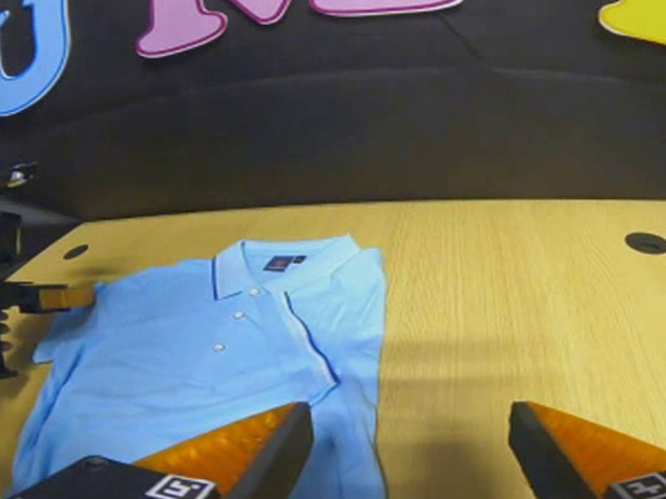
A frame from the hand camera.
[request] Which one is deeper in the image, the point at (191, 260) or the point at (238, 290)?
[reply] the point at (191, 260)
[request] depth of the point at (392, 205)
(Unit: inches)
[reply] 21.6 inches
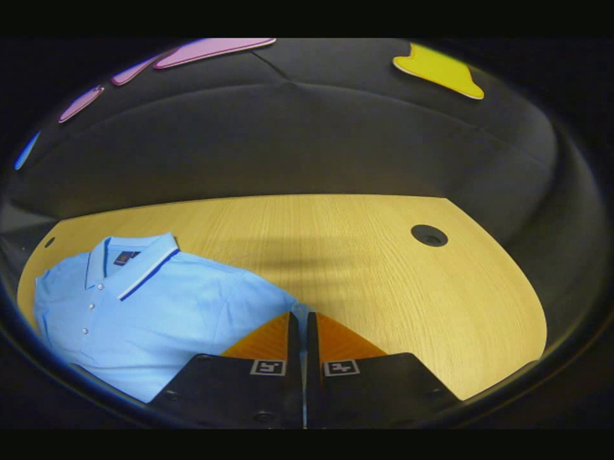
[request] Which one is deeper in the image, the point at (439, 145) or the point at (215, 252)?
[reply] the point at (439, 145)
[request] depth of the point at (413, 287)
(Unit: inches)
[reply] 6.9 inches
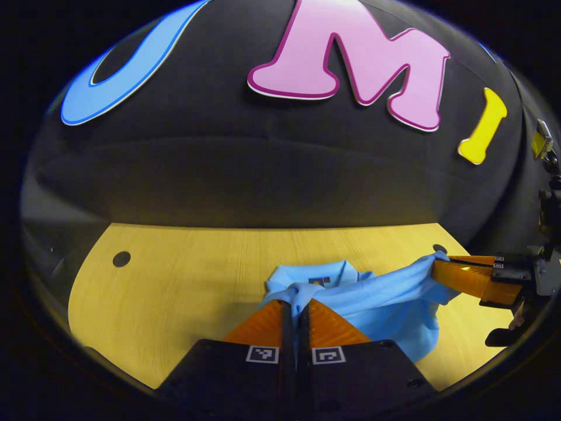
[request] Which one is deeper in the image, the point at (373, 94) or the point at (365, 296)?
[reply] the point at (373, 94)
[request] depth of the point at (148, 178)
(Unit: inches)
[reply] 10.2 inches
